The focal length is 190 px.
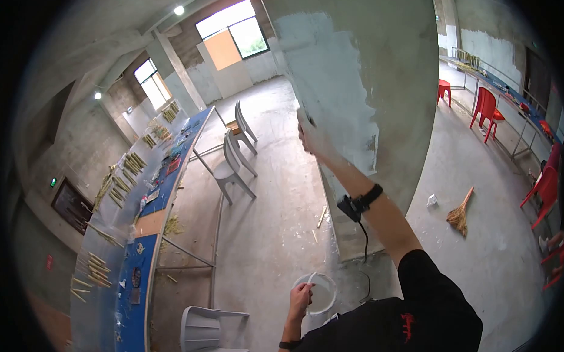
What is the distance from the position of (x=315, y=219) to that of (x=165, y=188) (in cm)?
159.3

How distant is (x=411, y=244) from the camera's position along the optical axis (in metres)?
0.285

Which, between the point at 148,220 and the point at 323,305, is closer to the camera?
the point at 323,305

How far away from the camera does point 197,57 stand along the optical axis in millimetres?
4997

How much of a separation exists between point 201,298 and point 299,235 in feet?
4.117

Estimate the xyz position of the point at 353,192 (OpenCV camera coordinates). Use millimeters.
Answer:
(150, 33, 372)

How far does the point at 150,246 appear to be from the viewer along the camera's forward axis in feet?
3.772

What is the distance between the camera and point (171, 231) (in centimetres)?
240.4

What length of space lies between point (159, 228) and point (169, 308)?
1.292 meters

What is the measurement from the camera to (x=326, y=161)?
37.6 centimetres

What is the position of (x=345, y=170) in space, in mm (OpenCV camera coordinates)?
(131, -13, 369)

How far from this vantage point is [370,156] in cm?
61.8

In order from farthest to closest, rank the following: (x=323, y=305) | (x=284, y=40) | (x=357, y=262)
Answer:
1. (x=357, y=262)
2. (x=323, y=305)
3. (x=284, y=40)

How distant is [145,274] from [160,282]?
4.203 feet

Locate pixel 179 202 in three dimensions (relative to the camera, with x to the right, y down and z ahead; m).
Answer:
(-1.742, 0.417, 2.804)

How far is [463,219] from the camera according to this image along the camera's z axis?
1144 millimetres

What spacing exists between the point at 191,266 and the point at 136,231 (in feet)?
2.870

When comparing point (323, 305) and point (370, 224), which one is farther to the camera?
point (323, 305)

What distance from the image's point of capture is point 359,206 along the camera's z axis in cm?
36.6

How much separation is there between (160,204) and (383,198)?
1799 mm

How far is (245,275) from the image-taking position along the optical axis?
164.1 cm

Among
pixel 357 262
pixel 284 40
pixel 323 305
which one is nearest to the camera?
pixel 284 40
